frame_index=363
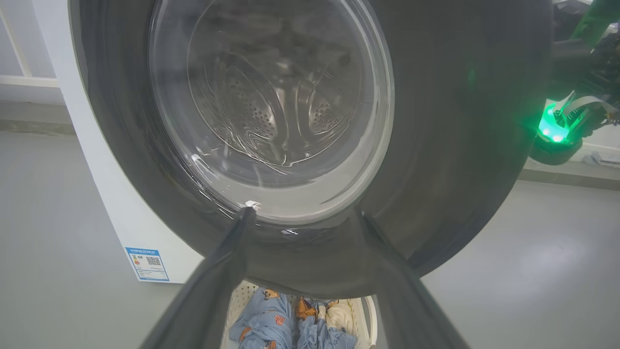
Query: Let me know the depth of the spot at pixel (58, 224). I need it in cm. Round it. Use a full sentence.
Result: The depth of the spot at pixel (58, 224) is 63cm.
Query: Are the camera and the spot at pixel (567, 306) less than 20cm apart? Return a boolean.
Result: False
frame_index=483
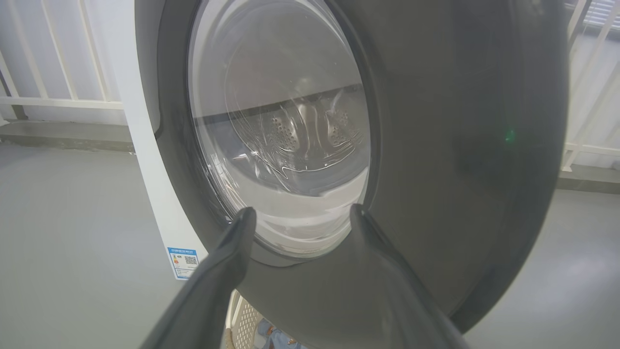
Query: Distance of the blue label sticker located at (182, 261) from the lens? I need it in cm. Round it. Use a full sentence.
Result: The distance from the camera to the blue label sticker located at (182, 261) comes out to 51cm.
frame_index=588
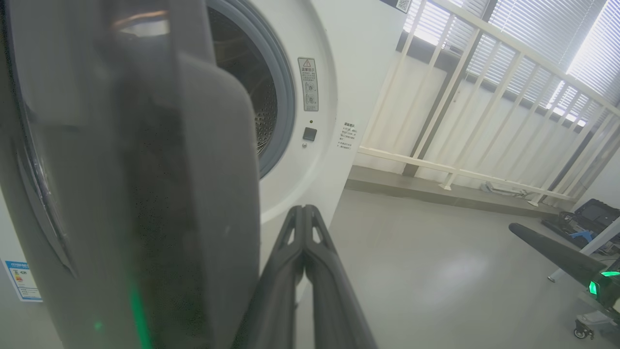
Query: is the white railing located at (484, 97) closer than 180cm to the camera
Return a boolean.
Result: True
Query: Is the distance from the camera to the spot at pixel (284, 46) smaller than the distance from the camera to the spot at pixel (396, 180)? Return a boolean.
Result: True
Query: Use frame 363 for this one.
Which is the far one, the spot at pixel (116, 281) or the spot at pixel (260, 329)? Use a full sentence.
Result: Of the pair the spot at pixel (116, 281) and the spot at pixel (260, 329), the one farther out is the spot at pixel (116, 281).
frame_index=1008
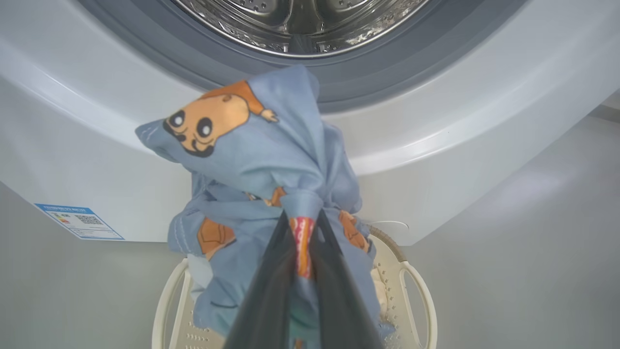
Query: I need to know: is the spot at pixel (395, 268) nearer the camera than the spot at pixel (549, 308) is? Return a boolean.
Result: True
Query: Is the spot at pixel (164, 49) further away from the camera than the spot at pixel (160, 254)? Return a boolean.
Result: False
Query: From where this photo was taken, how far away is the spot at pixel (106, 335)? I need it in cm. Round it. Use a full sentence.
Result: Looking through the camera, the spot at pixel (106, 335) is about 29cm away.
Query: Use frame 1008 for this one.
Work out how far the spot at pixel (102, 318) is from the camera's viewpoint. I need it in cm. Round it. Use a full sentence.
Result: The distance between the lens and the spot at pixel (102, 318) is 30cm.
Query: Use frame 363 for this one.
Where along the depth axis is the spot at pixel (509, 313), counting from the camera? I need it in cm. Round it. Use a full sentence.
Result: As far as I can tell, the spot at pixel (509, 313) is 54cm from the camera.
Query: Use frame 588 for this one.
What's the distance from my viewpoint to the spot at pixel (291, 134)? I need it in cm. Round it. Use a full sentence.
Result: The estimated depth of the spot at pixel (291, 134) from the camera is 39cm.
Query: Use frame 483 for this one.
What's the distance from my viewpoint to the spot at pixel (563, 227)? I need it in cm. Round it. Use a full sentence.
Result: In camera coordinates, the spot at pixel (563, 227) has a depth of 86cm.
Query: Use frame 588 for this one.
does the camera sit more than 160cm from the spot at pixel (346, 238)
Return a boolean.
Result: False
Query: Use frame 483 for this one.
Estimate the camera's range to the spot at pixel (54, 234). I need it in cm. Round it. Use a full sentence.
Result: The camera sees the spot at pixel (54, 234) at a depth of 66cm.
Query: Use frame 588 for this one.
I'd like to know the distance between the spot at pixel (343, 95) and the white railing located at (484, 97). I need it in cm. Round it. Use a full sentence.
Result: The actual distance between the spot at pixel (343, 95) and the white railing located at (484, 97) is close to 134cm.
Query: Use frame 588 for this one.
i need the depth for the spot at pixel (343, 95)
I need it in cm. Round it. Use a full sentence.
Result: The spot at pixel (343, 95) has a depth from the camera of 36cm.
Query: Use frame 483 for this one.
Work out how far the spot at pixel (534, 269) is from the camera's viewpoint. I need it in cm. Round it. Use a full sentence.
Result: The spot at pixel (534, 269) is at a depth of 68cm.
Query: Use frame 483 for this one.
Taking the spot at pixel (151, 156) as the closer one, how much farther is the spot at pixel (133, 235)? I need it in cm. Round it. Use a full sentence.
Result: Depth-wise, the spot at pixel (133, 235) exceeds the spot at pixel (151, 156) by 29cm.
